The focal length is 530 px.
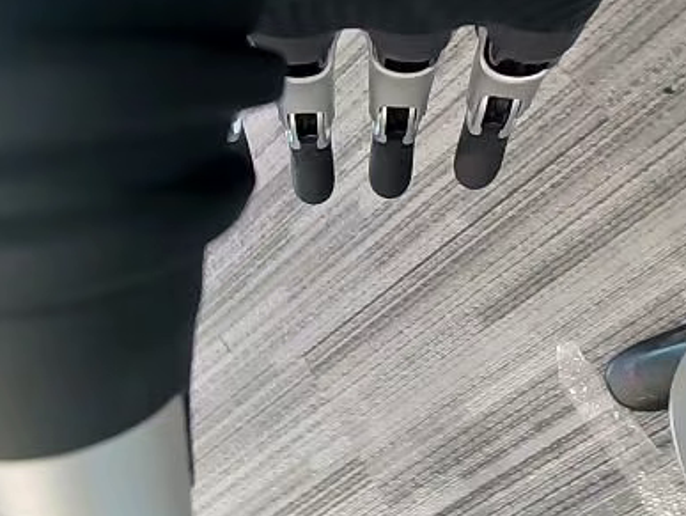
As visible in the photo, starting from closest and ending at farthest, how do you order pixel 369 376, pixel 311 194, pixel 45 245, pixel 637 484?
1. pixel 45 245
2. pixel 311 194
3. pixel 637 484
4. pixel 369 376

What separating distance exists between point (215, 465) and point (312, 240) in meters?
0.372

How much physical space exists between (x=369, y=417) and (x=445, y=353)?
0.136 metres

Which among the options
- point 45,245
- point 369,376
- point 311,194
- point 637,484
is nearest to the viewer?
point 45,245

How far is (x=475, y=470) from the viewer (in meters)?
0.648

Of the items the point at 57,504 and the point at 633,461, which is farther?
the point at 633,461

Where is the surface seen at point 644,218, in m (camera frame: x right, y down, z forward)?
(0.325, -0.042, 0.567)

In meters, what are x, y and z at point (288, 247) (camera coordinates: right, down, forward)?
(-0.076, -0.015, 0.766)

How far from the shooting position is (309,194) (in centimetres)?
18.9

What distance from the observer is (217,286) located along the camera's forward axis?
0.825 m

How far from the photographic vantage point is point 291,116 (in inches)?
6.17

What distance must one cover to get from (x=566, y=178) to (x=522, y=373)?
0.231 metres

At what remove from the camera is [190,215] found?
57 mm

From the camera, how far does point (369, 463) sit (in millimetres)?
706

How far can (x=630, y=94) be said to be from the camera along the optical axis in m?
0.573

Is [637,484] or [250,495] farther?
[250,495]

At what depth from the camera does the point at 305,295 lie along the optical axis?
751mm

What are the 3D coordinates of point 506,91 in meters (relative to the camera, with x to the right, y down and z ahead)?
(0.043, -0.044, 0.139)

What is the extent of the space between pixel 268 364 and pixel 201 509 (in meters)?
0.255

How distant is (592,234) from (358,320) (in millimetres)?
304

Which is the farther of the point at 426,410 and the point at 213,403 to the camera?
the point at 213,403

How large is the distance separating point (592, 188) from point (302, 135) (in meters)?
0.514

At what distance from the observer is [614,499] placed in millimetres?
585
